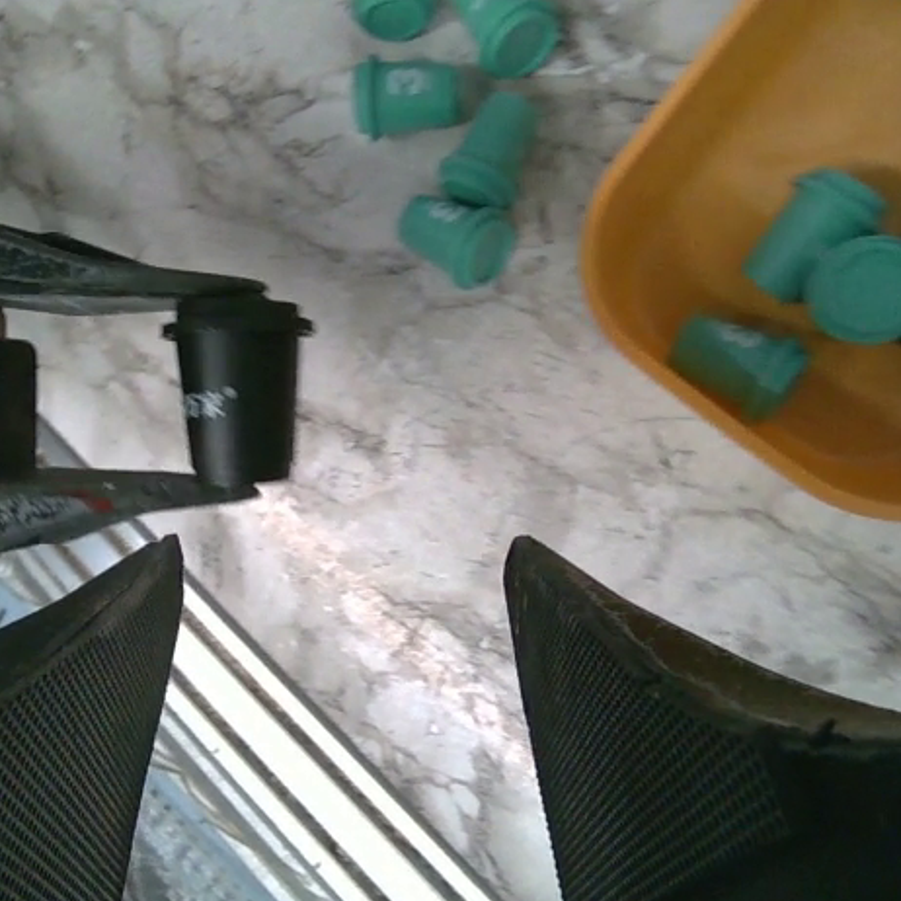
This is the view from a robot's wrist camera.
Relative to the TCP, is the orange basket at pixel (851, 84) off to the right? yes
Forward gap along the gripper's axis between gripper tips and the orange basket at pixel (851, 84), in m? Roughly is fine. 0.22
